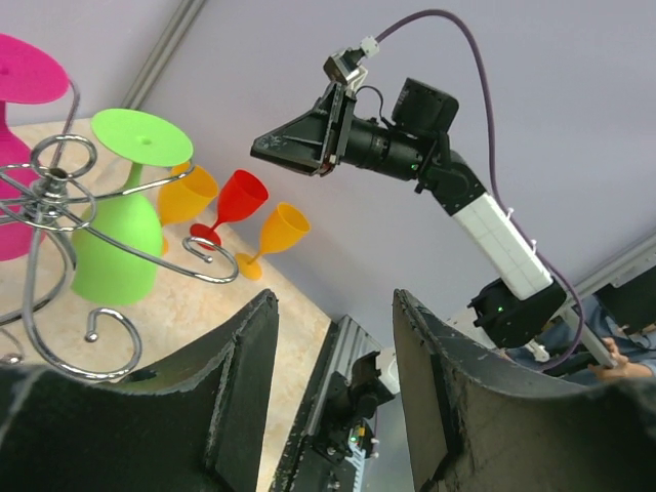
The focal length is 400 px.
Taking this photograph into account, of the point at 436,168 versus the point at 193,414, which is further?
the point at 436,168

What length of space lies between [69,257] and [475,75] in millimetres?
751

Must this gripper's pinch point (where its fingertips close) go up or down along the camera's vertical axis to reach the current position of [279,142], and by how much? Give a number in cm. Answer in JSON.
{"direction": "up", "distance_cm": 13.7}

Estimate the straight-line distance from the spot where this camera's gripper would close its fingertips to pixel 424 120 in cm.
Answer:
36.7

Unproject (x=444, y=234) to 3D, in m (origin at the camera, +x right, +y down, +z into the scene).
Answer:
(0.253, -0.028, 0.911)

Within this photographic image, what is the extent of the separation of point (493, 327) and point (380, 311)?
1.507 ft

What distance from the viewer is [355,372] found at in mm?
730

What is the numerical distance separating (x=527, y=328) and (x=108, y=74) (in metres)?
0.912

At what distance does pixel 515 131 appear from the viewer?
2.599 feet

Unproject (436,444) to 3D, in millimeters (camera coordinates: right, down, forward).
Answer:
(21, 41, 82)

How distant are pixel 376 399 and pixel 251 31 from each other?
0.769 metres

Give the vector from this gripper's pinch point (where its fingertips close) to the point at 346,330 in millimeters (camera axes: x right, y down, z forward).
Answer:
(34, 191, 854)

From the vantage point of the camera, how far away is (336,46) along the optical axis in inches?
31.84

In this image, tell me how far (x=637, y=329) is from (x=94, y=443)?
116.1 centimetres

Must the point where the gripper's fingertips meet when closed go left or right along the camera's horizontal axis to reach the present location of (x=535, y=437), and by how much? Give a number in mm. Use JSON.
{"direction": "right", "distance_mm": 24}

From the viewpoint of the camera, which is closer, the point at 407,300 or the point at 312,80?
the point at 407,300

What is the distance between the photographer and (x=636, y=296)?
37.21 inches

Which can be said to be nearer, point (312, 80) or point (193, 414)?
point (193, 414)

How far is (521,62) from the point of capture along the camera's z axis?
2.439ft

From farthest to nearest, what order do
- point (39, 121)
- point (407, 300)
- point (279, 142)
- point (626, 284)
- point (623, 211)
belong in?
point (626, 284), point (623, 211), point (39, 121), point (279, 142), point (407, 300)

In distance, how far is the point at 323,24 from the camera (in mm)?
798

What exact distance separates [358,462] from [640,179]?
0.773 metres

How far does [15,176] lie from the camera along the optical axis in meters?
0.296

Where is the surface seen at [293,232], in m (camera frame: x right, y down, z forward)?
(-0.079, -0.029, 0.803)

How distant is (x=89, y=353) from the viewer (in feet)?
1.724

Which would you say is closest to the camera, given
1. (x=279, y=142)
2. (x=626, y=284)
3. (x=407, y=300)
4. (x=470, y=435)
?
(x=470, y=435)

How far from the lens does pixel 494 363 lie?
0.081 metres
